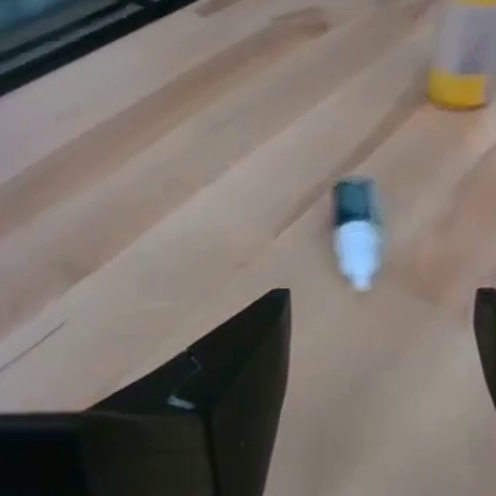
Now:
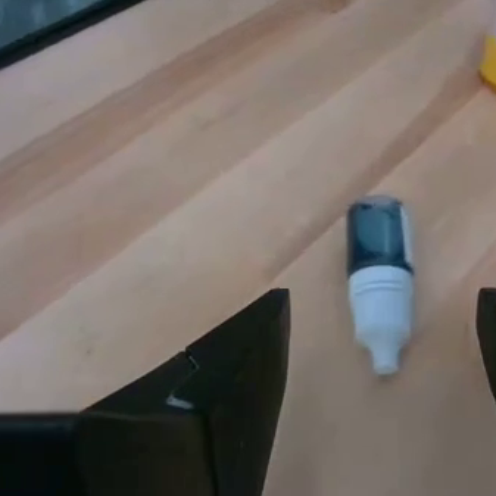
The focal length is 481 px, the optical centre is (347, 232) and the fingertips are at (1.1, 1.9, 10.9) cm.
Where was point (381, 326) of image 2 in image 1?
[359, 261]
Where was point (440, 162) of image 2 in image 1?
[397, 155]
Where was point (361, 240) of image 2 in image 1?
[344, 205]
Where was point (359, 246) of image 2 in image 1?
[343, 209]
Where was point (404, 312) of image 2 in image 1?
[374, 252]
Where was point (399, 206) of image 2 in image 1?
[371, 183]
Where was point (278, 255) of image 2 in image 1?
[273, 229]
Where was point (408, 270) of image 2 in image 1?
[378, 224]
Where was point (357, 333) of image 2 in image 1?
[340, 267]
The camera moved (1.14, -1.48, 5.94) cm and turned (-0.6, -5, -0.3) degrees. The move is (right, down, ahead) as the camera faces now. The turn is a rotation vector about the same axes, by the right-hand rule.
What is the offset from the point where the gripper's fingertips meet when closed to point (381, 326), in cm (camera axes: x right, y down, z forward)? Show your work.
Same point in image 1: (359, 261)
Lens distortion: small
Corrected for the turn = (359, 261) rotated by (0.6, 5, 0.3) degrees = (401, 256)
Disparity in y = 256 - 326 = -70 px
Pixels from centre = 256 - 232 = 24 px
Depth = (focal length * move down - pixels from centre * move ahead) / disparity = (481 * (-1.48) - 24 * 5.94) / (-70) = (-711.88 - 142.56) / (-70) = -854.44 / (-70) = 12.2 cm
Right of the camera = (x - centre x) * depth / focal length = (381 - 347) * 12.2 / 481 = 0.9 cm
Down from the camera = (y - centre y) * depth / focal length = (326 - 232) * 12.2 / 481 = 2.4 cm
From the fingertips = (right, down, depth) - fingertips = (0.9, 2.4, 12.2) - (1.1, 1.9, 10.9) = (-0.2, 0.5, 1.3) cm
If I closed now, would that point be between the fingertips? maybe
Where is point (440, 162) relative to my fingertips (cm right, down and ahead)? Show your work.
Same point in image 1: (397, 155)
Lens distortion: small
Corrected for the turn = (397, 155) rotated by (0.6, 5, 0.3) degrees = (440, 149)
Disparity in y = 149 - 162 = -13 px
Pixels from centre = 149 - 232 = -83 px
Depth = (focal length * move down - pixels from centre * move ahead) / disparity = (481 * (-1.48) - (-83) * 5.94) / (-13) = (-711.88 - (-493.02)) / (-13) = -218.86 / (-13) = 16.8 cm
Right of the camera = (x - centre x) * depth / focal length = (440 - 347) * 16.8 / 481 = 3.2 cm
Down from the camera = (y - centre y) * depth / focal length = (162 - 232) * 16.8 / 481 = -2.4 cm
From the fingertips = (right, down, depth) - fingertips = (3.2, -2.4, 16.8) - (1.1, 1.9, 10.9) = (2.1, -4.3, 5.9) cm
If I closed now, would that point be between the fingertips? no
